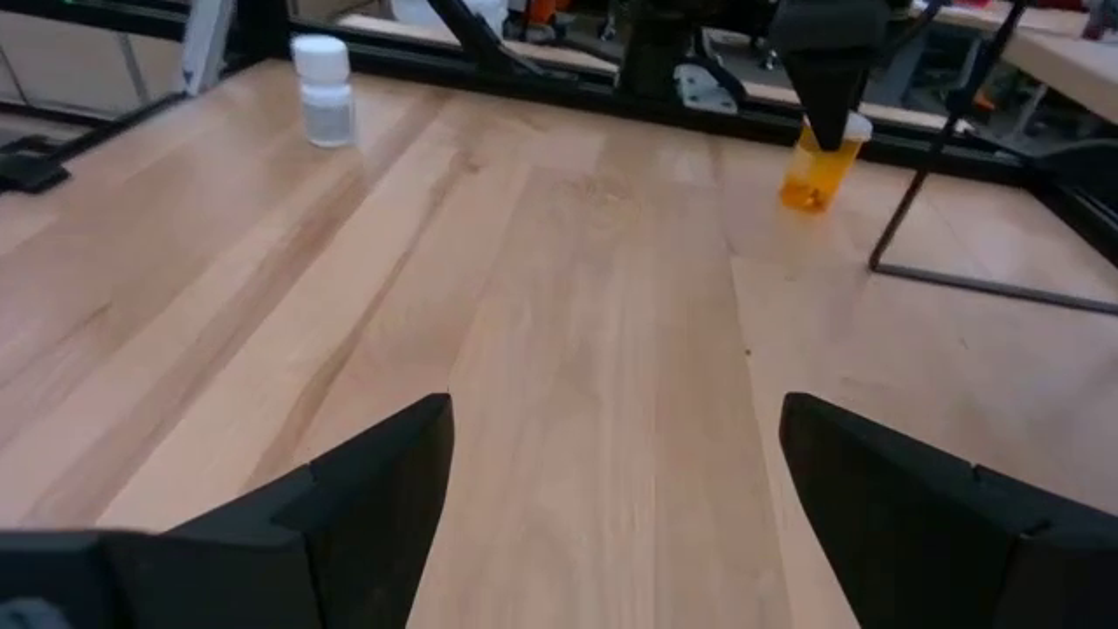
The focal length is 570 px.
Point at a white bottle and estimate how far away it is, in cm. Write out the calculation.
Location: (320, 53)
Endpoints: (300, 94), (350, 85)
Size in pixels = √((350 - 300)² + (94 - 85)²) = 51 px
Physical size ≈ 3.3 cm
Distance from the camera = focal length × physical size / size in pixels = 570 × 3.3 / 51 = 36.9 cm
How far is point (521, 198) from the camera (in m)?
0.386
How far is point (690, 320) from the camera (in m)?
0.307
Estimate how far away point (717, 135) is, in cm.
52.2
